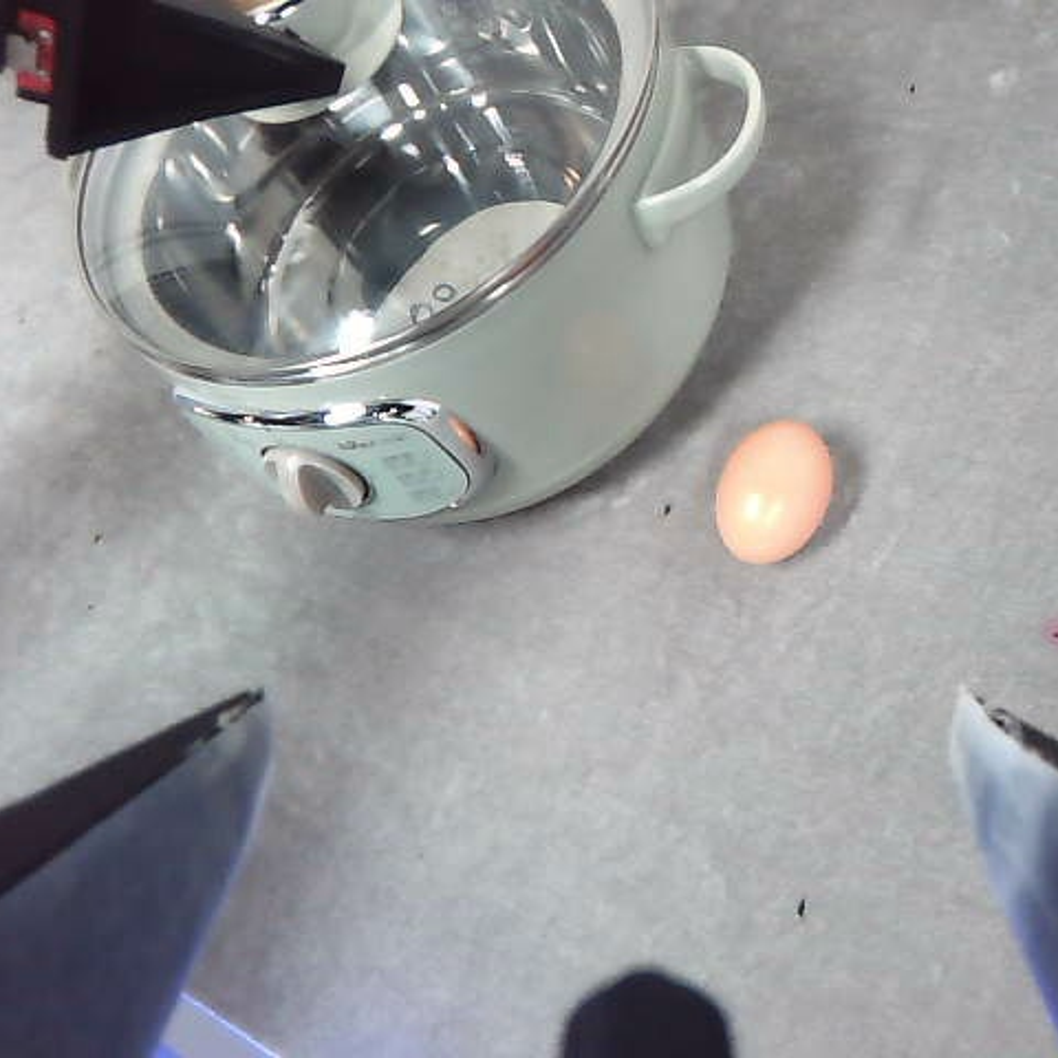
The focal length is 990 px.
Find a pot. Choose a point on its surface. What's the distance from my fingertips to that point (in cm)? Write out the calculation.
Where the fingertips would meet: pixel (633, 718), depth ≈ 13.4 cm
Pot: pixel (552, 333), depth ≈ 33.8 cm
Forward = object depth - fingertip depth = 33.8 - 13.4 = 20.4 cm
Right of the fingertips ≈ -2.8 cm
Down from the fingertips ≈ -9.2 cm
Straight-line distance = √(forward² + right² + down²) = √(20.4² + (-2.8)² + (-9.2)²) = 22.6 cm
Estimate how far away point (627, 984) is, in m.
0.350
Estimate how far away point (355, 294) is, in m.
0.475
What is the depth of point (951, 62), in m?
0.467
